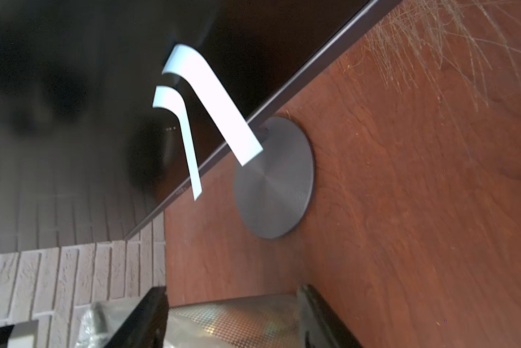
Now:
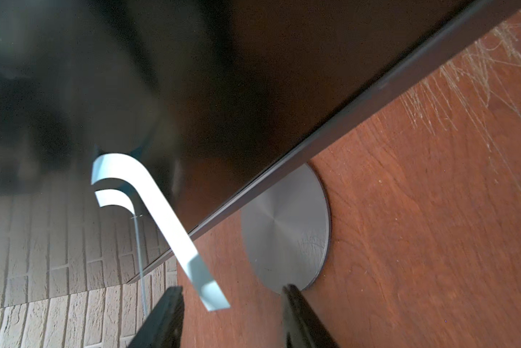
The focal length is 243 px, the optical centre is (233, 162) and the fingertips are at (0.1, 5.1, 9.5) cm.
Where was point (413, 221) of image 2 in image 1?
[380, 163]
